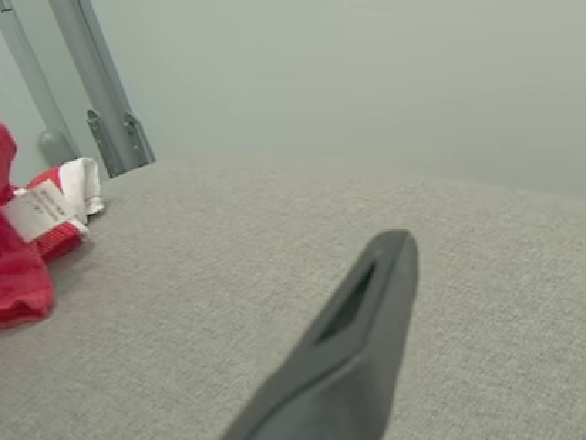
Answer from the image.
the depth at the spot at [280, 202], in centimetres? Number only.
53.8

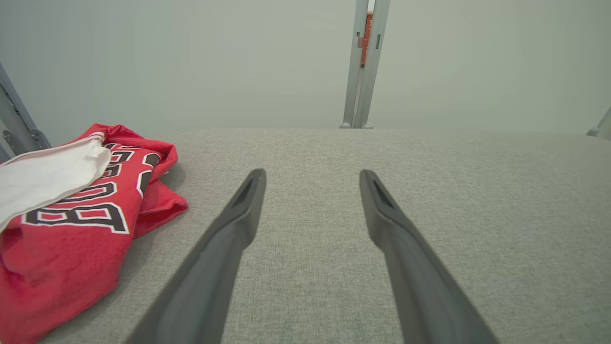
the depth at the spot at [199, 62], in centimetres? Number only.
64.0

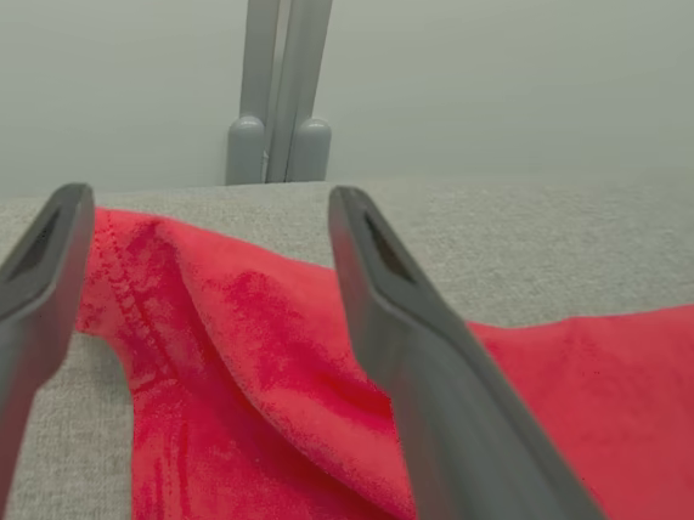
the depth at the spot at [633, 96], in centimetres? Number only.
74.6

